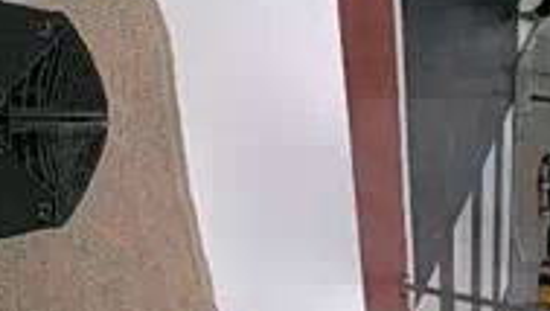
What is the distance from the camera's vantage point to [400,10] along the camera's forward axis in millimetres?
3219

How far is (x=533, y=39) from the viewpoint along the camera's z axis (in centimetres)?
695.4

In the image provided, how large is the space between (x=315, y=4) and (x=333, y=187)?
0.15m

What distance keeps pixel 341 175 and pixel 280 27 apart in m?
0.16

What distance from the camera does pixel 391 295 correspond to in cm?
360.2

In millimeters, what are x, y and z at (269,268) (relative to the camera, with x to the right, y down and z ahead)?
(-3, 77, 439)

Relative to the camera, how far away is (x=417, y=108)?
3612 millimetres

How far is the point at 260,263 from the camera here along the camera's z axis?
0.43m

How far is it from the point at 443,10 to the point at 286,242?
12.096ft

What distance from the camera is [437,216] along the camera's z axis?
167.43 inches

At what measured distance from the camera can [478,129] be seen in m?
5.01

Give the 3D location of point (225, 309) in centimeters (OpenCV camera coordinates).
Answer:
(-3.0, 9.5, 39.8)

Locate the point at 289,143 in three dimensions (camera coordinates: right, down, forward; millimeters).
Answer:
(11, -9, 438)

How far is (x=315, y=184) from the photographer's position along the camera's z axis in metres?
0.48

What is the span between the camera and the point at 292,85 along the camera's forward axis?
429 mm
